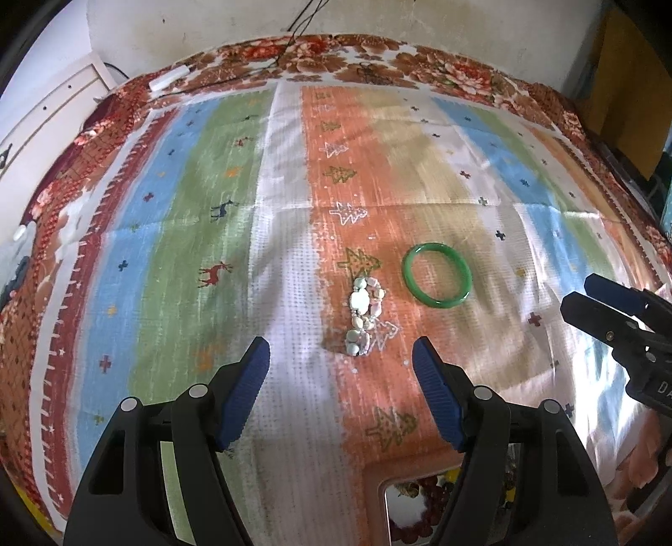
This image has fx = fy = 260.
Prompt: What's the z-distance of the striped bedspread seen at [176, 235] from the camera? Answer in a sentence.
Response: The striped bedspread seen at [176, 235] sits about 248 millimetres away.

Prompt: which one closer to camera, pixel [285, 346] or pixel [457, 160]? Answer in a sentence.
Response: Pixel [285, 346] is closer to the camera.

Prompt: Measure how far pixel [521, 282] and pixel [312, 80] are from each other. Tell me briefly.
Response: Best guess: 617 millimetres.

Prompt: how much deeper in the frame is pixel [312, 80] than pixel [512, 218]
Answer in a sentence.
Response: My estimate is 198 millimetres.

